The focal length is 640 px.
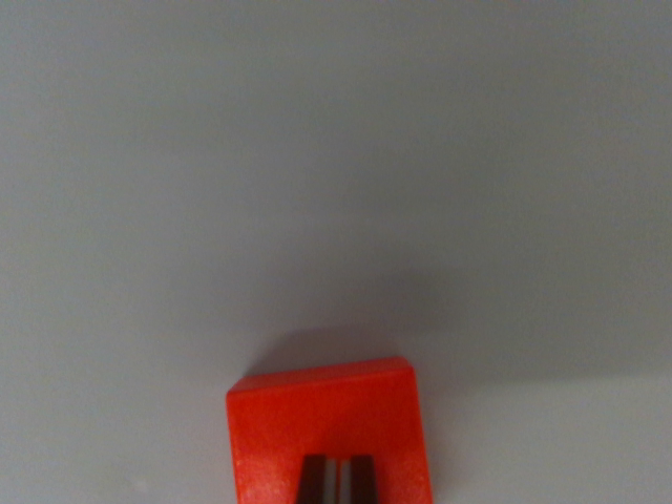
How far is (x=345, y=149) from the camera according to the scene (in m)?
0.17

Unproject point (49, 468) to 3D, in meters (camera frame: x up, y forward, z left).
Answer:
(-0.054, 0.166, 0.074)

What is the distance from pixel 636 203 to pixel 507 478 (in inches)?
3.08

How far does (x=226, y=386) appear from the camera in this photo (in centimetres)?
16.6

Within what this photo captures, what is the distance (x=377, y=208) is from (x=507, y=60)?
0.166ft

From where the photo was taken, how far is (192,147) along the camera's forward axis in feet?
0.55

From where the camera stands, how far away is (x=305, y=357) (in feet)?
0.55

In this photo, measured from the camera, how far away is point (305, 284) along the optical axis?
0.17 meters

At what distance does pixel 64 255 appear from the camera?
0.17 meters

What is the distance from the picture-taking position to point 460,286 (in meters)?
0.17

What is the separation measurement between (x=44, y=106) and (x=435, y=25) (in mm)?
102

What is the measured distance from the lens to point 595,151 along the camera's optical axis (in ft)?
0.55

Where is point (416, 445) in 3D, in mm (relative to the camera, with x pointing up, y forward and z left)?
(-43, 148, -17)

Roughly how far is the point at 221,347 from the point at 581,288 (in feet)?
0.31

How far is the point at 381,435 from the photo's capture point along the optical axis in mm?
148

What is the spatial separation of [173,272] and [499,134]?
0.09 meters

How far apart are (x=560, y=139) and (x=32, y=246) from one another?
138 millimetres

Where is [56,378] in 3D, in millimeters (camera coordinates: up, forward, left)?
(-31, 166, 73)
